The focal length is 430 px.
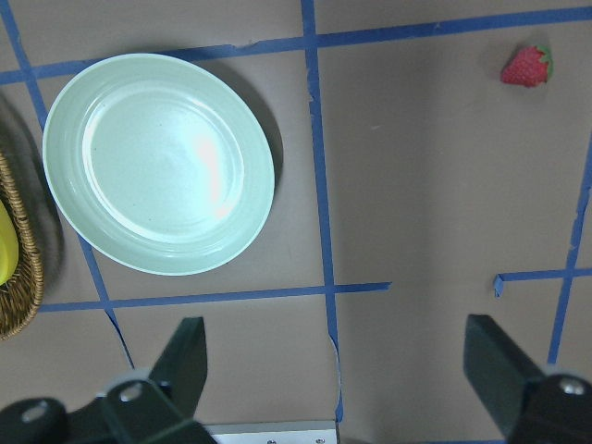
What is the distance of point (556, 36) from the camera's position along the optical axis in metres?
0.336

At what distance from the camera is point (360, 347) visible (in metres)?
0.472

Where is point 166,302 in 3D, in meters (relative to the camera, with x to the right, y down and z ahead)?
(-0.143, 0.086, 0.454)

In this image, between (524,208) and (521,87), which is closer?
(521,87)

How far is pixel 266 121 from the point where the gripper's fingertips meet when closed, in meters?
0.248

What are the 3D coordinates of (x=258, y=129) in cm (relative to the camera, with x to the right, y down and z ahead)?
(-3.6, -7.4, 35.1)

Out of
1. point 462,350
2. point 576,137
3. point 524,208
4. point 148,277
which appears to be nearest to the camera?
point 576,137

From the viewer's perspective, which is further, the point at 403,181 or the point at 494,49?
the point at 403,181

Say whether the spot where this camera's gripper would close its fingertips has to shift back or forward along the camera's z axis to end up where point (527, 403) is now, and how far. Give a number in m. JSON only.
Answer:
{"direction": "back", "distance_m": 0.057}

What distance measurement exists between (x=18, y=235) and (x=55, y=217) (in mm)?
36

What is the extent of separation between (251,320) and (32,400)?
37.2 centimetres

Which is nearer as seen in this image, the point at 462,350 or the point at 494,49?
the point at 494,49

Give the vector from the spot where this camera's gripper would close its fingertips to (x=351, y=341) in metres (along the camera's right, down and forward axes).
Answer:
(0.041, 0.093, 0.310)

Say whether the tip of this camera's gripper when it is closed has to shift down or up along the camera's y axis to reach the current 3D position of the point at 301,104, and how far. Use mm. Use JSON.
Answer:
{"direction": "up", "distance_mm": 137}

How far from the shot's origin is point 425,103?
360 mm

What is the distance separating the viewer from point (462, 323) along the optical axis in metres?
0.454

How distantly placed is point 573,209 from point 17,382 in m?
0.632

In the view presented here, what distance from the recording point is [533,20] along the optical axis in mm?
331

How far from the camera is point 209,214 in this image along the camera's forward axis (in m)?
0.400

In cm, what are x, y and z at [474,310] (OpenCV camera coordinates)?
(17.7, 9.3, 44.7)

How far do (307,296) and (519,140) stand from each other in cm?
24.5

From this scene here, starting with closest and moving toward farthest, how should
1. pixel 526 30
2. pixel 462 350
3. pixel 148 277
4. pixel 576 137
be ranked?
1. pixel 526 30
2. pixel 576 137
3. pixel 148 277
4. pixel 462 350

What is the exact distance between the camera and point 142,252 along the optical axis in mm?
410

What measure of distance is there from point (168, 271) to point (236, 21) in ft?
0.748

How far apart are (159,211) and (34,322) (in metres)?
0.212

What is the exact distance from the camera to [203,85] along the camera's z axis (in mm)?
343

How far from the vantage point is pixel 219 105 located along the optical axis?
35.2 centimetres
